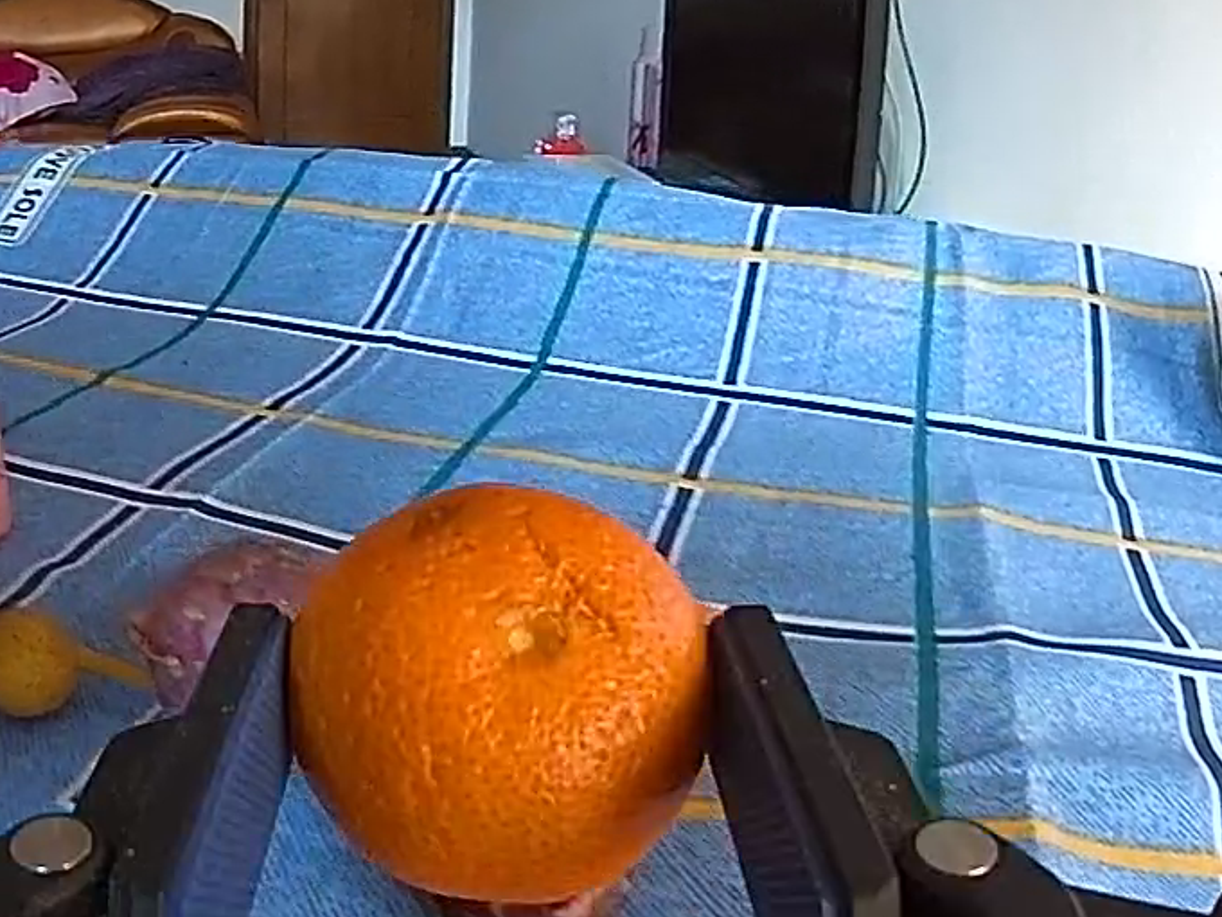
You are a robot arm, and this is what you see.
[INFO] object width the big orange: 4.2 cm
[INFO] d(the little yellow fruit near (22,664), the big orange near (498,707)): 17.0 cm
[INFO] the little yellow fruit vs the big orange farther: the little yellow fruit
